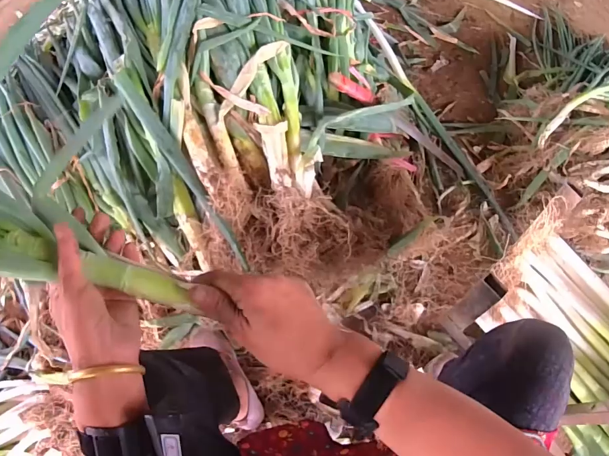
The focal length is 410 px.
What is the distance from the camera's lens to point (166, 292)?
1.028 ft

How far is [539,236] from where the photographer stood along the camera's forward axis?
60.5cm

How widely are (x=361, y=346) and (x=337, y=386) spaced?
36 millimetres

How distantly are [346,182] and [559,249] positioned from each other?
44.5 centimetres

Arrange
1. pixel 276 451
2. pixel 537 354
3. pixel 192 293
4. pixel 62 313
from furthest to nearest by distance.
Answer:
pixel 276 451, pixel 537 354, pixel 192 293, pixel 62 313

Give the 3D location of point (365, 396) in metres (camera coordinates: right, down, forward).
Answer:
(0.046, 0.122, 0.276)

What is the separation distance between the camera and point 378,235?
82.5 centimetres

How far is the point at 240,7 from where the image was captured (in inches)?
30.10

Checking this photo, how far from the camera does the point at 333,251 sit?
2.324ft

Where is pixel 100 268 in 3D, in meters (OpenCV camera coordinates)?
(-0.165, 0.030, 0.299)

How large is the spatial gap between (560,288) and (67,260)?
742 millimetres

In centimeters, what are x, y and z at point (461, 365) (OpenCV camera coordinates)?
(21.6, 17.9, 49.8)

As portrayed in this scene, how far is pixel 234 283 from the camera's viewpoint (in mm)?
313

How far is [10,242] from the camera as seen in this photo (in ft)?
0.907

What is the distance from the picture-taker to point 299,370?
29.2 cm

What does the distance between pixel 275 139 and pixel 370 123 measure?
0.673ft

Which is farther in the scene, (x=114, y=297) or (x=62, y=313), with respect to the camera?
(x=114, y=297)

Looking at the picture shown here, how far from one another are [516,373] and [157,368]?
0.420m

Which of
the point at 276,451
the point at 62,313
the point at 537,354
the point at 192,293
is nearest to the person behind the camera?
the point at 62,313

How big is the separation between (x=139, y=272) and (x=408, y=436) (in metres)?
0.248

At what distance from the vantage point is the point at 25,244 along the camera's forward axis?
28.1 cm

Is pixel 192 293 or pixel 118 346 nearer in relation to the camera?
pixel 118 346
